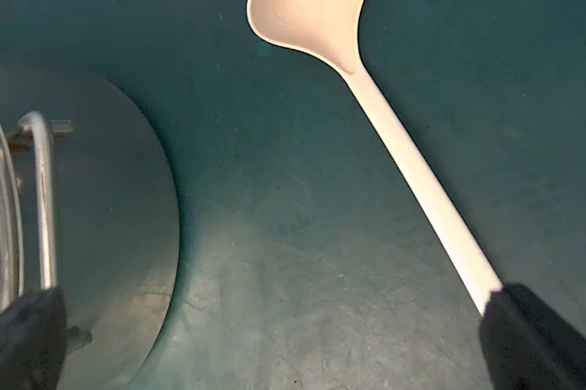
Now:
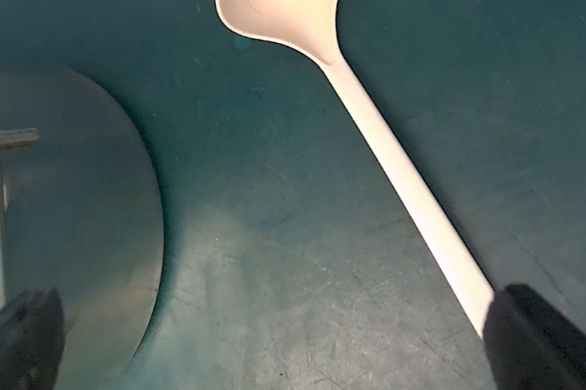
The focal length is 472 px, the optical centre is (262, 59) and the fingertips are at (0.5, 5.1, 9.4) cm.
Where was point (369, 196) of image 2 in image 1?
[387, 203]
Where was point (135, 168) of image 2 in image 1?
[154, 171]
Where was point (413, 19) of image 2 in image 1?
[432, 33]
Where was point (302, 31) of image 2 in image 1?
[325, 40]
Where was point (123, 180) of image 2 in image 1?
[140, 183]
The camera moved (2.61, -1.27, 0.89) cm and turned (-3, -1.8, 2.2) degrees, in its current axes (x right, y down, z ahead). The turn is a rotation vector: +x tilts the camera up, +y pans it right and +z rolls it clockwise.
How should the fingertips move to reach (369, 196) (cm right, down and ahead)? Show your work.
In image 1: (387, 203)
Lens distortion: small
Without the rotation = (387, 203) rotated by (3, 1.8, -2.2) degrees = (406, 172)
Parallax in x = 406 - 369 = 37 px
Pixels from centre = 406 - 262 = 144 px
Depth = (focal length · move right - pixels from centre · move ahead) / parallax = (472 · 2.61 - 144 · 0.89) / 37 = (1231.92 - 128.16) / 37 = 1103.76 / 37 = 29.8 cm
Right of the camera ≈ 6.7 cm
Down from the camera ≈ 8.0 cm
From the fingertips = (right, down, depth) - fingertips = (6.7, 8.0, 29.8) - (0.5, 5.1, 9.4) = (6.2, 2.9, 20.4) cm
Between the fingers? no
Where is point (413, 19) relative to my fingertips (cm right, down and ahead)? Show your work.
In image 1: (432, 33)
Lens distortion: small
Without the rotation = (432, 33) rotated by (3, 1.8, -2.2) degrees = (448, 1)
Parallax in x = 448 - 413 = 35 px
Pixels from centre = 448 - 262 = 186 px
Depth = (focal length · move right - pixels from centre · move ahead) / parallax = (472 · 2.61 - 186 · 0.89) / 35 = (1231.92 - 165.54) / 35 = 1066.38 / 35 = 30.5 cm
Right of the camera ≈ 9.8 cm
Down from the camera ≈ -2.4 cm
From the fingertips = (right, down, depth) - fingertips = (9.8, -2.4, 30.5) - (0.5, 5.1, 9.4) = (9.3, -7.5, 21.1) cm
Between the fingers? no
